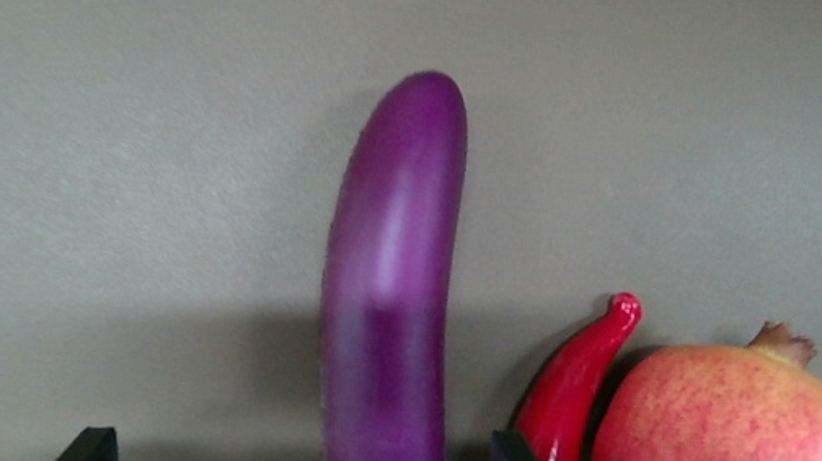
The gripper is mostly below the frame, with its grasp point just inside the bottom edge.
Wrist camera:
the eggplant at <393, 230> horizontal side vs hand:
right
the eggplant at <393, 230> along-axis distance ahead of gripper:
2.0 cm
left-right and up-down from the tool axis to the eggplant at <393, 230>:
2.4 cm to the right / 5.3 cm up
